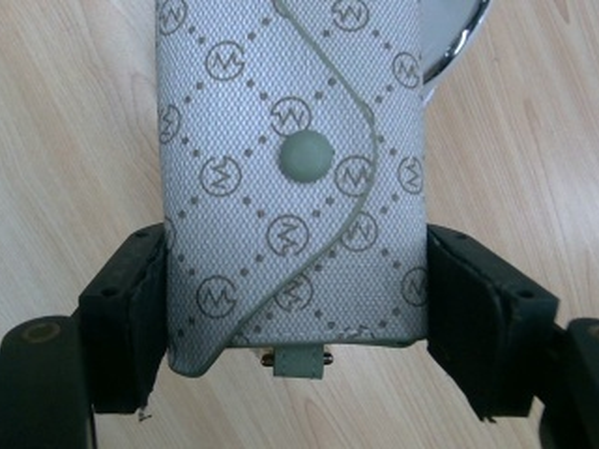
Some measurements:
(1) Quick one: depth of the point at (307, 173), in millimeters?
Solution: 81 mm.
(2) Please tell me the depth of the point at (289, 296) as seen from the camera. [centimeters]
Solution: 8.3 cm.
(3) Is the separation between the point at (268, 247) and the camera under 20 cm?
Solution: Yes.
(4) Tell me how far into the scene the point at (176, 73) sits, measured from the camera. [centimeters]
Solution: 8.1 cm.
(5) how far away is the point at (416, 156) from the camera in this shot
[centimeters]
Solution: 8.8 cm.
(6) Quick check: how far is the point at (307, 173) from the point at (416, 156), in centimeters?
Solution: 2.4 cm.
